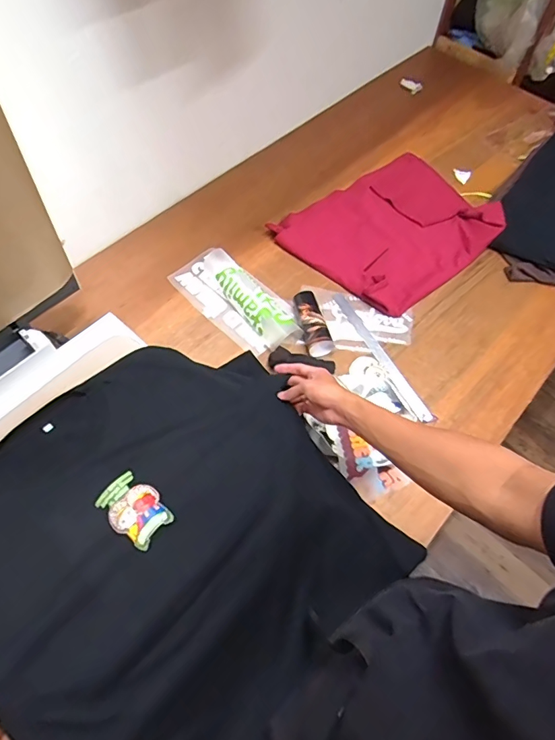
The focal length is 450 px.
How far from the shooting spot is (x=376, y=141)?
4.019 ft

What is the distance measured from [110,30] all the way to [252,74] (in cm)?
29.7

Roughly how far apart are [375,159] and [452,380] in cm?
66.8

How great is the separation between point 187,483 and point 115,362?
24.0 centimetres

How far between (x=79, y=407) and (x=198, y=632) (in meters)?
0.39

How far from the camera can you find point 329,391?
66.7 cm

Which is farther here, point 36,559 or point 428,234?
point 428,234

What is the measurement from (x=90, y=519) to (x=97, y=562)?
6.3 cm

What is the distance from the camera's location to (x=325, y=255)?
103.7 cm

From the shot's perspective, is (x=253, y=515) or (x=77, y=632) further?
(x=253, y=515)

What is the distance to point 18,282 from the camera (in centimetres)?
71.5

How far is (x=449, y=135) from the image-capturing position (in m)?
1.24

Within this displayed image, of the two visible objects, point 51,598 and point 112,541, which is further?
point 112,541

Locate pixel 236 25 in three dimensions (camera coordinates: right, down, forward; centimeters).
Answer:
(-7.8, -65.2, 85.4)

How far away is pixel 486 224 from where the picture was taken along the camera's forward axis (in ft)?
3.59

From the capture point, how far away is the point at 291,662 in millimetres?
664

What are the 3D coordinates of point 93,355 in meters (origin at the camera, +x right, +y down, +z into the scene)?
(-0.321, -0.025, 0.786)

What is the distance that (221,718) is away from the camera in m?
0.62

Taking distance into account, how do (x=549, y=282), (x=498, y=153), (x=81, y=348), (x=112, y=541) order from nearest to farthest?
(x=112, y=541), (x=81, y=348), (x=549, y=282), (x=498, y=153)

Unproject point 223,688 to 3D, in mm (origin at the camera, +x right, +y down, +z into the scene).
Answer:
(-76, 450, 638)

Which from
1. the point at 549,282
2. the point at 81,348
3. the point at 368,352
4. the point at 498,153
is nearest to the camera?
the point at 81,348

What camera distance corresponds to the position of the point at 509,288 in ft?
3.39

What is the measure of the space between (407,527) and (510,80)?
146.3cm
